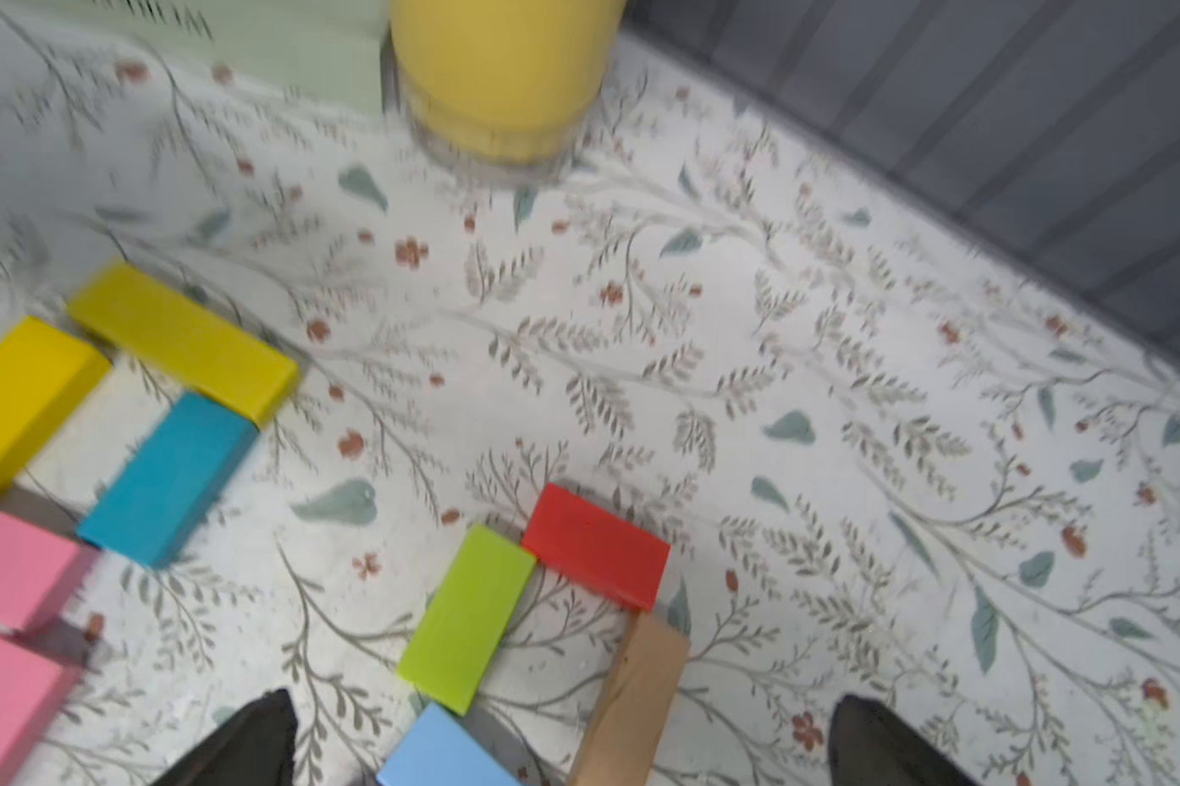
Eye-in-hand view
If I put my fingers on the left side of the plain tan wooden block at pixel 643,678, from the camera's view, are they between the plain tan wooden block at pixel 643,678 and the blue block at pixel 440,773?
Yes

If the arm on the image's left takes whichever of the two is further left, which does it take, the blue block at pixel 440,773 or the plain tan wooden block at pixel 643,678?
The blue block

